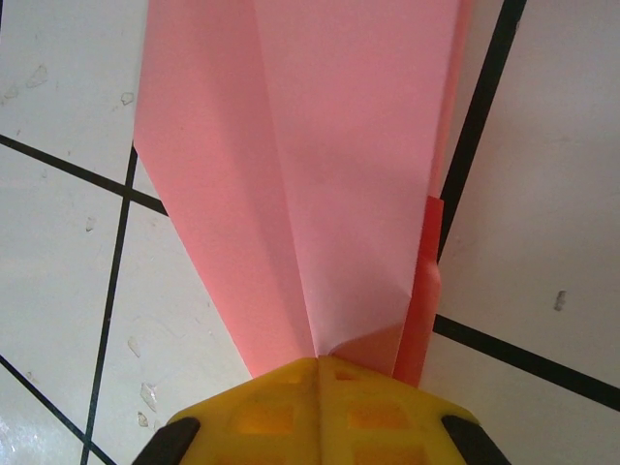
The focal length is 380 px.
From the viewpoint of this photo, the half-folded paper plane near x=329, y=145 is 88 millimetres away.
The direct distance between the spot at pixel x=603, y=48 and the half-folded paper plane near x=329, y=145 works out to 53 millimetres.
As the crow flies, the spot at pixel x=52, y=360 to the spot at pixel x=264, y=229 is 122 millimetres.
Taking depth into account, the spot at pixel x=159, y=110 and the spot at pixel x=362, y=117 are 69 millimetres apart.
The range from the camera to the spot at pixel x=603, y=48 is 66 millimetres.
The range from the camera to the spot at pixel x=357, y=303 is 88 millimetres.
